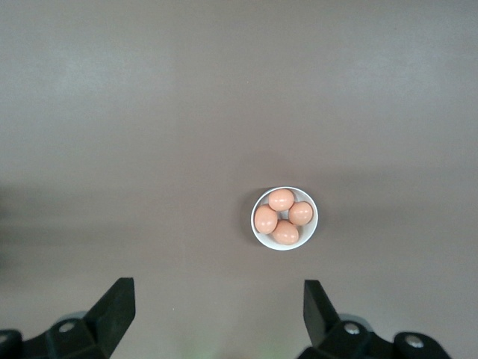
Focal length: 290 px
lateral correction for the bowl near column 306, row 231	right
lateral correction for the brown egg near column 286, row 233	right
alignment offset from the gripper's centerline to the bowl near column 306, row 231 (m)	0.133 right and 0.073 down
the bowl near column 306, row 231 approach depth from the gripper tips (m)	0.352
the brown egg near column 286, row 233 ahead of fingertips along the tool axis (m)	0.335
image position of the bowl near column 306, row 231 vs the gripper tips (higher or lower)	higher
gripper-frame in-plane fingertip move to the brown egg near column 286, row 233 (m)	0.094 right and 0.072 down
